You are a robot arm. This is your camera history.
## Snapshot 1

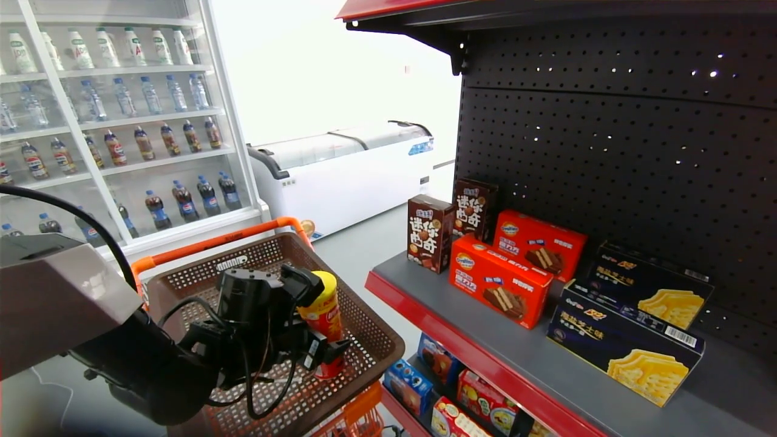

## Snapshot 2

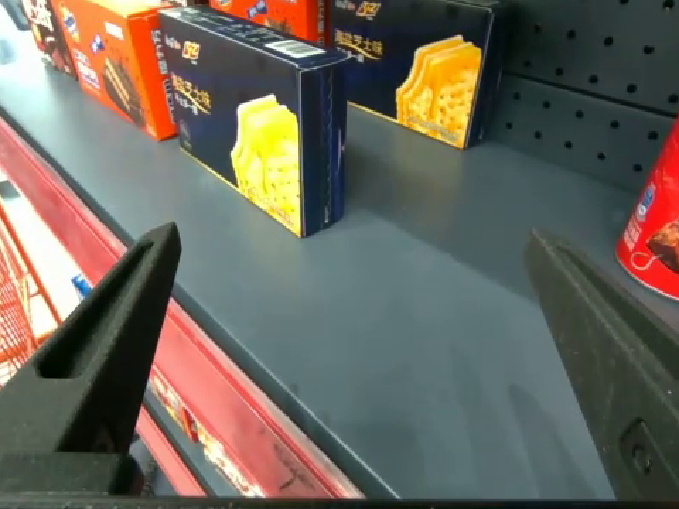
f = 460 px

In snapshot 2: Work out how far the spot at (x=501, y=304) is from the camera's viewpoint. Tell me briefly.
About 25.7 cm.
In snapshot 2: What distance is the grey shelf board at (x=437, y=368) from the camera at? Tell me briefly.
Looks like 22.6 cm.
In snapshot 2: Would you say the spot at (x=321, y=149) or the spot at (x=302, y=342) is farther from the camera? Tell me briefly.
The spot at (x=321, y=149) lies farther out.
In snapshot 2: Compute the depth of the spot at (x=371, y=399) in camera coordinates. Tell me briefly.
The camera is 21.3 cm from the spot at (x=371, y=399).
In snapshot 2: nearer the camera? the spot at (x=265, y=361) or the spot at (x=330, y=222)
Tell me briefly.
The spot at (x=265, y=361) is nearer the lens.
